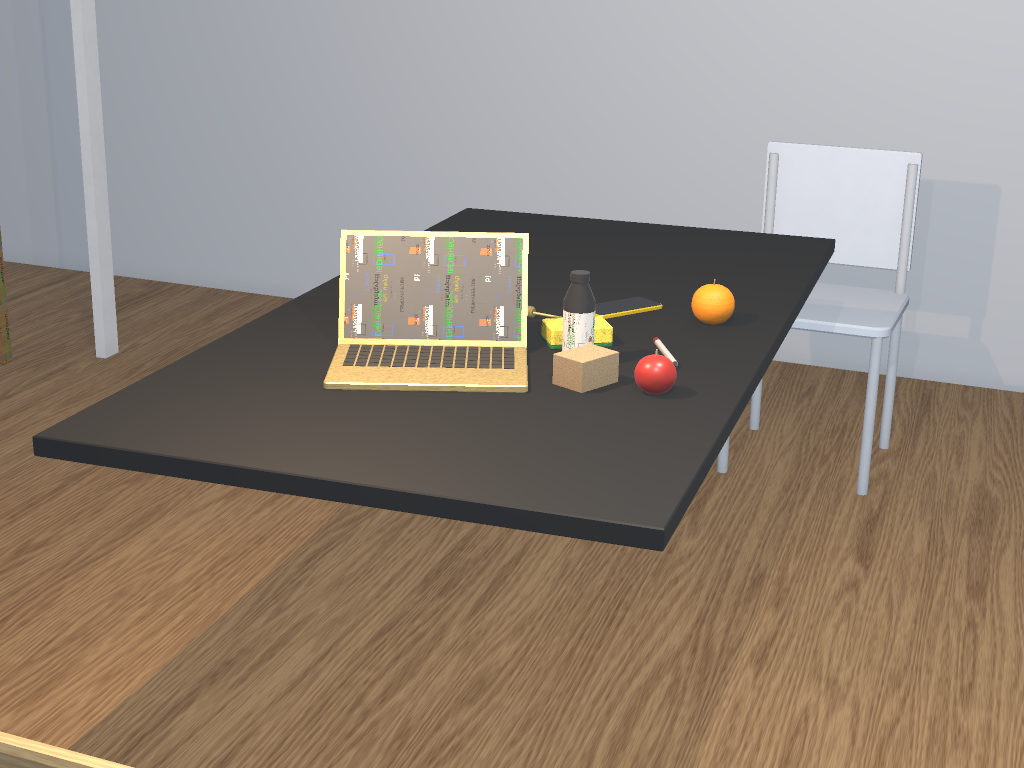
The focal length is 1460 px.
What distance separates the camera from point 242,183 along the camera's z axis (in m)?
5.620

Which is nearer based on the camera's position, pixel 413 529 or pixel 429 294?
pixel 429 294

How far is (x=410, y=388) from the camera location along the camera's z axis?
2.167 metres

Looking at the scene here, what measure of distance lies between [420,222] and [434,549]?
2.127 m

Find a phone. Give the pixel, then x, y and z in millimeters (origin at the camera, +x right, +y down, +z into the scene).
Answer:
(625,307), at (203, -137, 2614)

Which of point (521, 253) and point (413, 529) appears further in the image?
point (413, 529)

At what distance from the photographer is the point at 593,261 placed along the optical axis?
298.3 centimetres

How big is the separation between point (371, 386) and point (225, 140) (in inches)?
144.17

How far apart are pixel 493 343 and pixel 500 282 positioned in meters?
0.099

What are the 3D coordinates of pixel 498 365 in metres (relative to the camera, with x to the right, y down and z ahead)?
(-0.021, -0.029, 2.256)

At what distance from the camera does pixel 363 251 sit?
7.758ft

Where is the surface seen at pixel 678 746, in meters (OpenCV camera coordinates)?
(0.307, 0.668, 2.699)

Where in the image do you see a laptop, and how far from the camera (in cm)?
[432,312], 235.9 cm

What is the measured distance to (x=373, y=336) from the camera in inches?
92.74

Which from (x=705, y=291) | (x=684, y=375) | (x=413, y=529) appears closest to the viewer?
(x=684, y=375)

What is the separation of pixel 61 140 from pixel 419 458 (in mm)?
4451

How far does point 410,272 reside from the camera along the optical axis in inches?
93.03

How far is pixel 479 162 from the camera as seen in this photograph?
17.132 feet

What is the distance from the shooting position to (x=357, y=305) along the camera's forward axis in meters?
2.359
